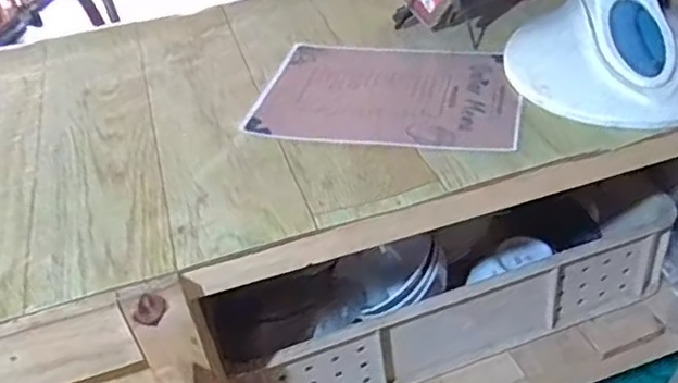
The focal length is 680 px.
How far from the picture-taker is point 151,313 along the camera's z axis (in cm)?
58.9

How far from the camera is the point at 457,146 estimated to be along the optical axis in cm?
67.8

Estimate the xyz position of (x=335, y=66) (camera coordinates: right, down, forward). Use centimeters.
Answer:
(-0.4, -15.4, 84.7)

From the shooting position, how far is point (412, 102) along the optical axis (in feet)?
2.493

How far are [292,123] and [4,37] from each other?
1.957ft

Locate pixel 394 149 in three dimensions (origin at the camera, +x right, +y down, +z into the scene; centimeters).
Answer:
(5.8, -4.3, 69.9)

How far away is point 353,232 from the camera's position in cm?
65.7

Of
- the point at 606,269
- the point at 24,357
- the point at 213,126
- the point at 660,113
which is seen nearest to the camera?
the point at 24,357

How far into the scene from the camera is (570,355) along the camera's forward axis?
86.8 centimetres

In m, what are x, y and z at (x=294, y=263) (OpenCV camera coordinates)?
(-0.039, 0.065, 0.617)

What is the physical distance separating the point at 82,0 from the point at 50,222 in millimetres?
625

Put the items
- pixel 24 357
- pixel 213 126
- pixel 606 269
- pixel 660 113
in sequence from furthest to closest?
pixel 606 269 → pixel 213 126 → pixel 660 113 → pixel 24 357

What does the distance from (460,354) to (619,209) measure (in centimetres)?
34.7

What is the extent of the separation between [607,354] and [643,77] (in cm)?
37.7

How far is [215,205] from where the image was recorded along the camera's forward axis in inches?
25.68

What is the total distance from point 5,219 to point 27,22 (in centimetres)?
52.3

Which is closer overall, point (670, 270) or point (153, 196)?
point (153, 196)

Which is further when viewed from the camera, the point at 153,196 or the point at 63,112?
the point at 63,112

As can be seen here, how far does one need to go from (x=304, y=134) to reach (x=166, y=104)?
191 millimetres

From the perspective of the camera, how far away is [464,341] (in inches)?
33.77

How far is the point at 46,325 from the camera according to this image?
568 millimetres

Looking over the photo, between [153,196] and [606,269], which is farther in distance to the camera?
[606,269]

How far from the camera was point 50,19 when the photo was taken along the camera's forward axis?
3.649 feet
